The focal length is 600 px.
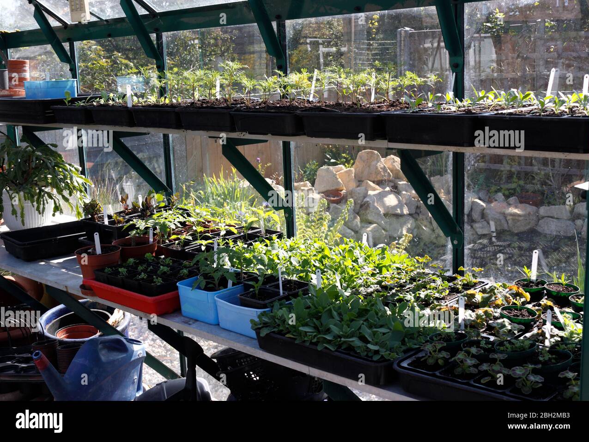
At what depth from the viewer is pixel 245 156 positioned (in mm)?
3872

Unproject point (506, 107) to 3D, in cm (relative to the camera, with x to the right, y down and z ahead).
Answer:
(77, -41, 218)

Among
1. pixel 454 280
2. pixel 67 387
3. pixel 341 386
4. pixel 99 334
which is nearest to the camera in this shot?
pixel 341 386

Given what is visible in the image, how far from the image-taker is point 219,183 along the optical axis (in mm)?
4081

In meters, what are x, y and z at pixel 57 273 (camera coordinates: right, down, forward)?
(-1.31, 0.29, 3.31)

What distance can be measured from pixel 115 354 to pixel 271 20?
2.04 metres

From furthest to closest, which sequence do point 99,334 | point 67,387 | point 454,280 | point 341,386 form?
point 99,334 → point 67,387 → point 454,280 → point 341,386

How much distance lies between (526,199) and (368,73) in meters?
0.95

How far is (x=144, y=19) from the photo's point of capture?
4.04 m

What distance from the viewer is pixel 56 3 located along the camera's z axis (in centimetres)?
453

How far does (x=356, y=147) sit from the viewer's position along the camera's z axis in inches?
131

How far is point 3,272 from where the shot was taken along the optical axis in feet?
17.5

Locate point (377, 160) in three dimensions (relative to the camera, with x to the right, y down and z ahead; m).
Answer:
(0.45, -0.33, 3.28)

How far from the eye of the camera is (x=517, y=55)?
2641 mm

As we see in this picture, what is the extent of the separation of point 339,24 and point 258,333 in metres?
1.76

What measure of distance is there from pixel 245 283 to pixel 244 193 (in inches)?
56.5

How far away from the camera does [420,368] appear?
1.90 meters

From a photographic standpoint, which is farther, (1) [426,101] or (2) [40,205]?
(2) [40,205]

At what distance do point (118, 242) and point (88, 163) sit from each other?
182cm

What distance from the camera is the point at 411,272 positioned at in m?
2.67

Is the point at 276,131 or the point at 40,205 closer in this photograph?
the point at 276,131

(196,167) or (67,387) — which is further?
(196,167)

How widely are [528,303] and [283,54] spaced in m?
1.91
